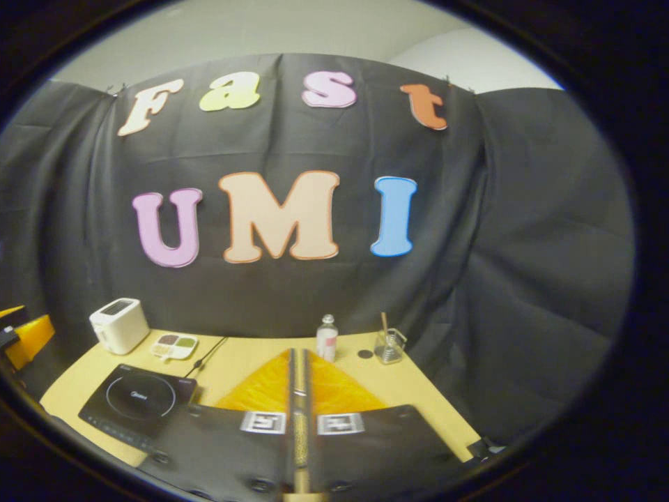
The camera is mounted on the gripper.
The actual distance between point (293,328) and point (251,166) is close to 66.0 cm.
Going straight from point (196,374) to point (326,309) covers 52.4 cm.
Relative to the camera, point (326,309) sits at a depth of 79.2 cm.
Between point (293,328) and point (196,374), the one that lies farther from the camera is point (293,328).
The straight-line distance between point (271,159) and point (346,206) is 29.9 cm.
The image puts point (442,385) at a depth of 94.2 cm.
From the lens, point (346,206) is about 72.0 cm away.
